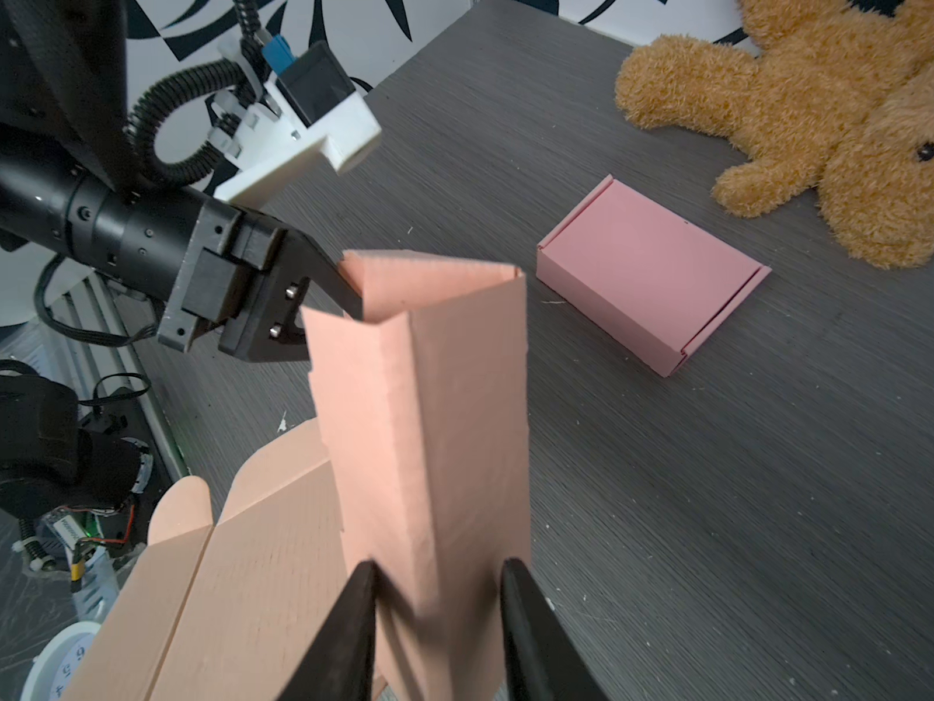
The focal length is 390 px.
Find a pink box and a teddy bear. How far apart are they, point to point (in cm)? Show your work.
Pink box: pixel (644, 266), depth ≈ 33.3 cm
Teddy bear: pixel (850, 122), depth ≈ 32.1 cm
Offset across the image ≈ 19.3 cm
Depth offset = 33.3 - 32.1 = 1.2 cm
Total distance = sqrt(offset across the image^2 + depth offset^2) = sqrt(19.3^2 + 1.2^2) = 19.3 cm
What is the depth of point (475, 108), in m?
0.521
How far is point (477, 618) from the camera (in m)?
0.089
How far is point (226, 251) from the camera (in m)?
0.171
